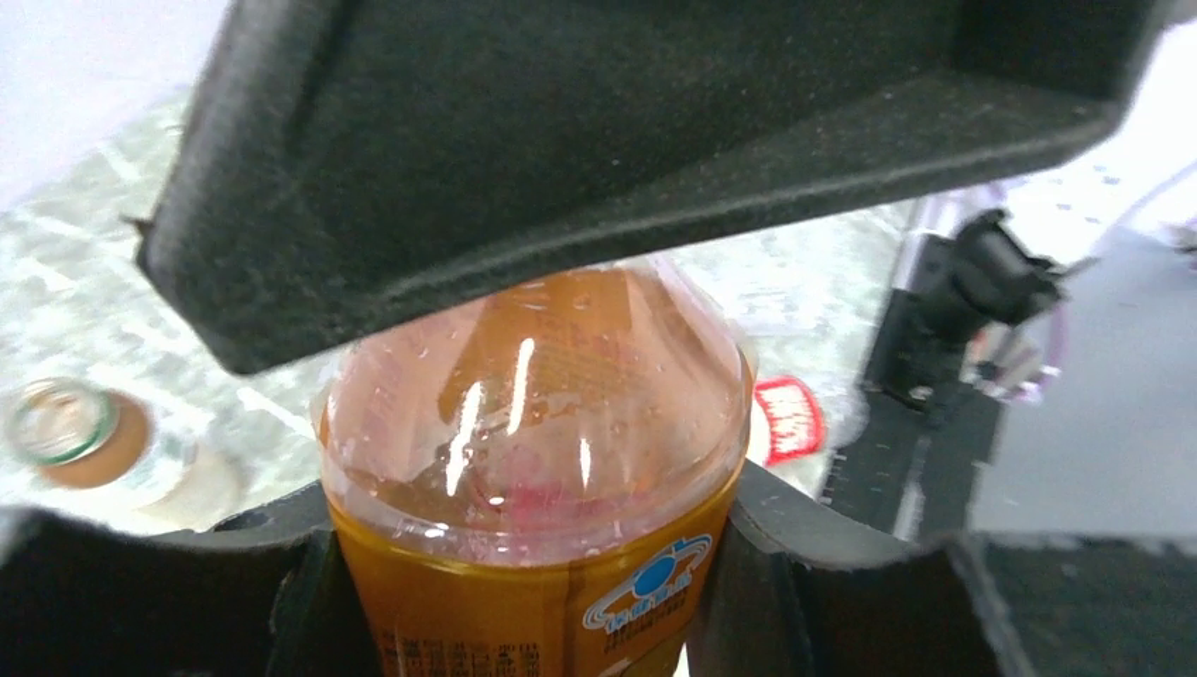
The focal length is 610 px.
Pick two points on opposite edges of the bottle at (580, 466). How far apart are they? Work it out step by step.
Real size ≈ 5.1 cm
Endpoints: (322, 466), (741, 466)
Size in the image = 741 - 322 = 419 px
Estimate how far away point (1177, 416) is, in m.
0.56
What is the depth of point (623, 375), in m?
0.07
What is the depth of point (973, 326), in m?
0.52
